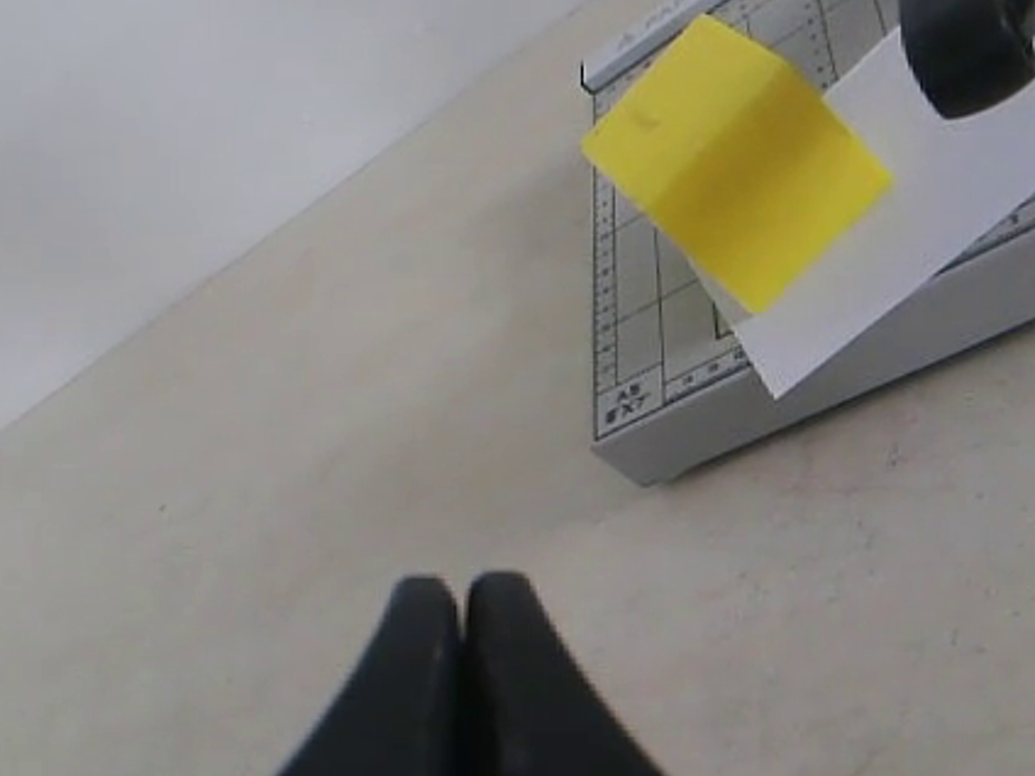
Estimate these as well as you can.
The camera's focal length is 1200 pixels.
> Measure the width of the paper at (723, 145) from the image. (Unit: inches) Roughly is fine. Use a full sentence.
The paper at (723, 145) is roughly 3 inches across.
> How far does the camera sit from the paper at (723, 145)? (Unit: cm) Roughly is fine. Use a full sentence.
In camera coordinates, the paper at (723, 145) has a depth of 36 centimeters.
